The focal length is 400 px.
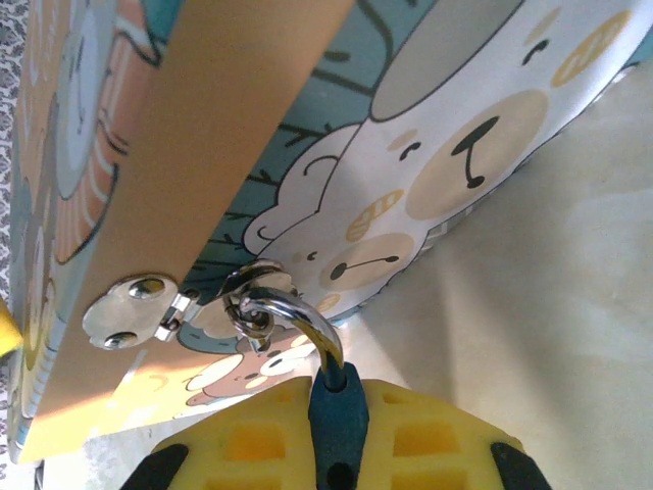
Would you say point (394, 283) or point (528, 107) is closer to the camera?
point (528, 107)

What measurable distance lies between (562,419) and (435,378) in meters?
0.03

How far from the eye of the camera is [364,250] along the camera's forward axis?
0.278 ft

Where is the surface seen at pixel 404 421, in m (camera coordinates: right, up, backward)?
(0.014, -0.031, -0.072)

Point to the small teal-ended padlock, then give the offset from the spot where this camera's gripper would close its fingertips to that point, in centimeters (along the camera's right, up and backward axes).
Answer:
(338, 408), offset (0.2, 0.6, 1.9)

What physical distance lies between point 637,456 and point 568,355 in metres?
0.02

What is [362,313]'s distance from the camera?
0.11m

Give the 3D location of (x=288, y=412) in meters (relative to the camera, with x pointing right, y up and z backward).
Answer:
(-0.007, -0.030, -0.074)

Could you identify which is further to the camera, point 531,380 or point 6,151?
point 6,151

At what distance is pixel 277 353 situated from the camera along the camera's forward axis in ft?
0.38

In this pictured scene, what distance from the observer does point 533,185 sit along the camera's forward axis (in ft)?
0.25

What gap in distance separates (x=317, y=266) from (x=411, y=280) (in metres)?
0.03

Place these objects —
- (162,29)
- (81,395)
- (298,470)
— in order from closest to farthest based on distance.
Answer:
(162,29)
(298,470)
(81,395)

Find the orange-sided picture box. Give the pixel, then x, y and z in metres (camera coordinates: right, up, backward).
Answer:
(204, 132), at (-0.014, 0.013, -0.045)

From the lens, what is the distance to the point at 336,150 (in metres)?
0.06

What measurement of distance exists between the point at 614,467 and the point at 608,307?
2.7cm

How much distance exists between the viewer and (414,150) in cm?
6.3

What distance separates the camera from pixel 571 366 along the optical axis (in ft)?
0.24

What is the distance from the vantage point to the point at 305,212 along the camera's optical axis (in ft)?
0.21
